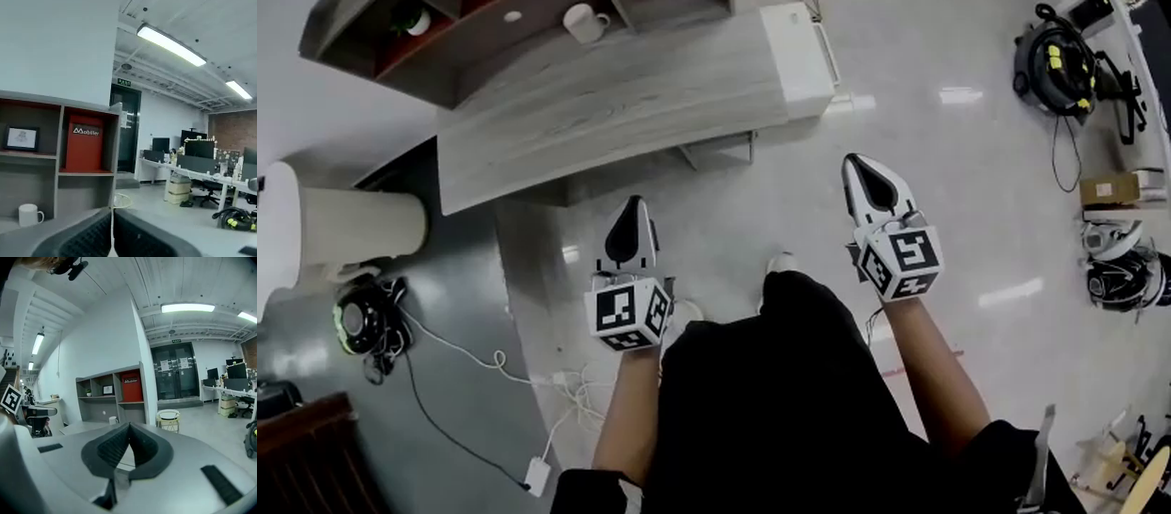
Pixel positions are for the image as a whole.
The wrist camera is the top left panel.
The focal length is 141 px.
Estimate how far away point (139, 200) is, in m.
2.717
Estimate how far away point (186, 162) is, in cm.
240.1
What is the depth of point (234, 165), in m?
1.754
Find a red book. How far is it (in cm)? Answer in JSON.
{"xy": [85, 144], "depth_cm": 67.7}
